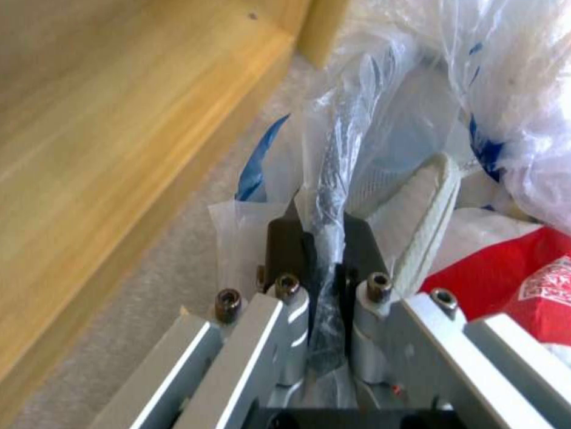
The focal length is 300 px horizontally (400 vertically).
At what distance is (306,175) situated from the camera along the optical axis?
0.12 m

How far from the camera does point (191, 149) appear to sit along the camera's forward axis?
1.277ft

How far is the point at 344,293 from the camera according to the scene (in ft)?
0.33

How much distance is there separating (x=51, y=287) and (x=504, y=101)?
0.38 m

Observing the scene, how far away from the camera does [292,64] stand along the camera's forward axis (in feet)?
2.07

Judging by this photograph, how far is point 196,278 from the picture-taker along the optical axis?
0.43 meters

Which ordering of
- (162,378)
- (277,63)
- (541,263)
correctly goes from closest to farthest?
(162,378), (541,263), (277,63)

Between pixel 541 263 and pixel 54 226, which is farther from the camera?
pixel 54 226

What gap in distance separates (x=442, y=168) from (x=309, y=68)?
560 millimetres

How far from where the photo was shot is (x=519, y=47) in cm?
12.3

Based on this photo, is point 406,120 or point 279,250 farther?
point 406,120

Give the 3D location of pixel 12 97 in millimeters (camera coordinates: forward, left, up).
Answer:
(339, 316, 101)

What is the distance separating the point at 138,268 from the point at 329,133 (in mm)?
366

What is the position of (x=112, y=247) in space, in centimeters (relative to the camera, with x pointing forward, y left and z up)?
(32.1, 18.9, -2.7)

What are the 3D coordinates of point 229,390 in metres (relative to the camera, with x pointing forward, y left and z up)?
(0.064, 0.012, -0.029)

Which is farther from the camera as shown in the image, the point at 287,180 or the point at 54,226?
the point at 54,226

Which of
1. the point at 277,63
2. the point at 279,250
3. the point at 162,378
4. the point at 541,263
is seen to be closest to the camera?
the point at 162,378

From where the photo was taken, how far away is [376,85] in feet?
0.45

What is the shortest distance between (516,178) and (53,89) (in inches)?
18.09

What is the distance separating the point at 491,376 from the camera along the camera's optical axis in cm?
6.2

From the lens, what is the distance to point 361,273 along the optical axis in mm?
100

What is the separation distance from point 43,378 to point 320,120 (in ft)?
1.29

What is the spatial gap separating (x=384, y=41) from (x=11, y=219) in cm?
37.0
